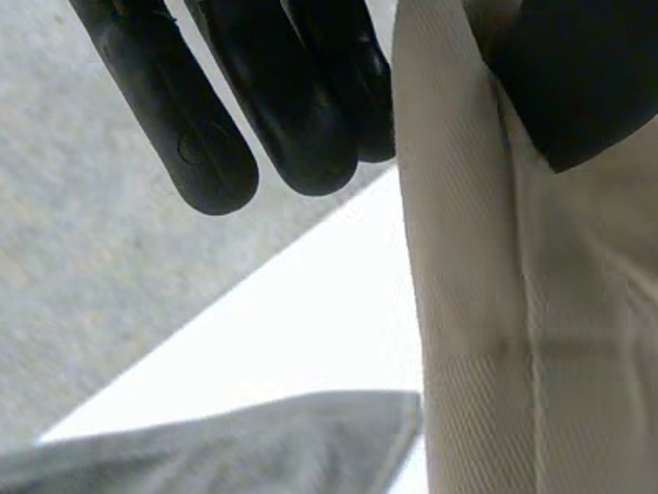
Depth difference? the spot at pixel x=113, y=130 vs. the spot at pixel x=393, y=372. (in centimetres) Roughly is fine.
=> 27cm
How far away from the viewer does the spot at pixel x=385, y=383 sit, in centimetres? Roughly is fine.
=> 38cm
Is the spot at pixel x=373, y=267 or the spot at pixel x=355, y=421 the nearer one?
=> the spot at pixel x=355, y=421
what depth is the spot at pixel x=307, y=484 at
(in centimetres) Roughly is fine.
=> 34cm
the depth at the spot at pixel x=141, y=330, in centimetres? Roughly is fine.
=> 70cm
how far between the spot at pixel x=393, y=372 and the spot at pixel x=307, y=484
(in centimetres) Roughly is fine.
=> 8cm
